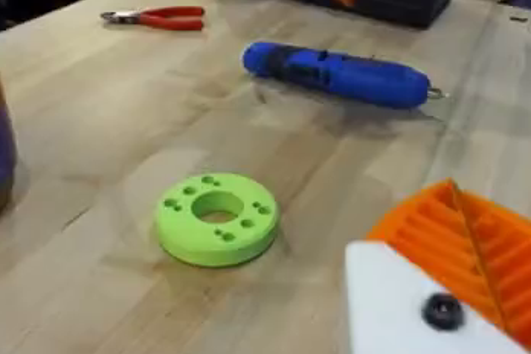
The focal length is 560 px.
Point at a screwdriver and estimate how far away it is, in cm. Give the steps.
Position in the image: (336, 70)
Edges: (241, 58), (429, 91)
Apparent size = sqrt((429 - 241)**2 + (91 - 58)**2) = 191 px
True size ~ 20.8 cm
Distance from the camera = focal length * true size / apparent size = 560 * 20.8 / 191 = 61.0 cm
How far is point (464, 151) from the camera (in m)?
0.54
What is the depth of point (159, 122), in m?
0.54
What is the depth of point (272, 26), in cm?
76.4
